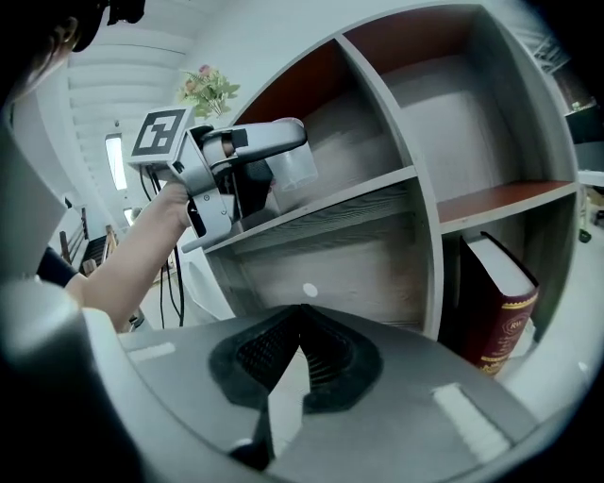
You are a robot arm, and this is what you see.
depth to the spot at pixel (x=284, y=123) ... 119 mm
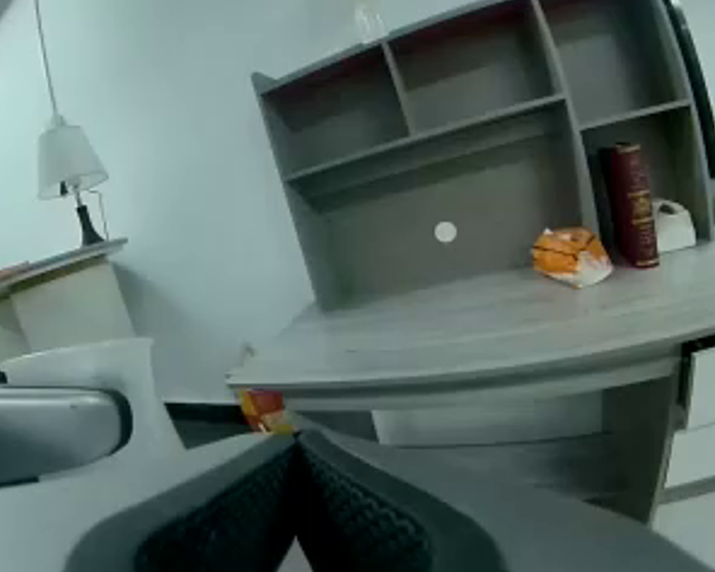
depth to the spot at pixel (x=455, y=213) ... 866 mm
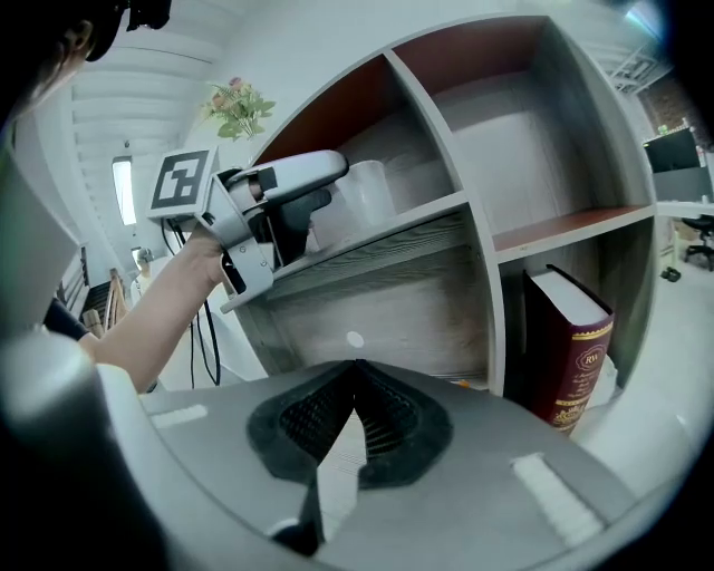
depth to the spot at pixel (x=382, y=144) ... 258 mm
